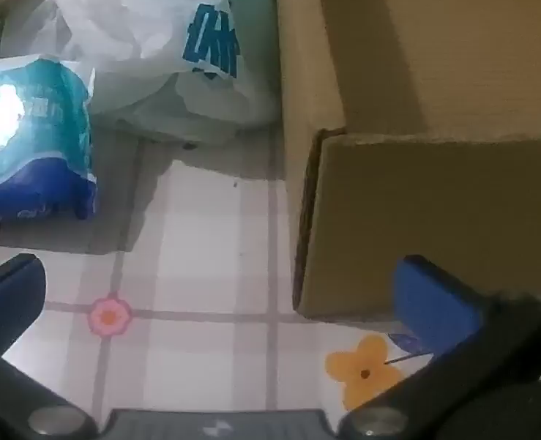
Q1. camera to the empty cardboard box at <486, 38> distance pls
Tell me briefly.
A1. It's roughly 38.7 centimeters from the lens.

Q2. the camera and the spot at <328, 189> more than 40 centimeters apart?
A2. no

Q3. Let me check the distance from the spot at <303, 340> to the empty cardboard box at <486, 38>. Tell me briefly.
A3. About 27.5 centimeters apart.

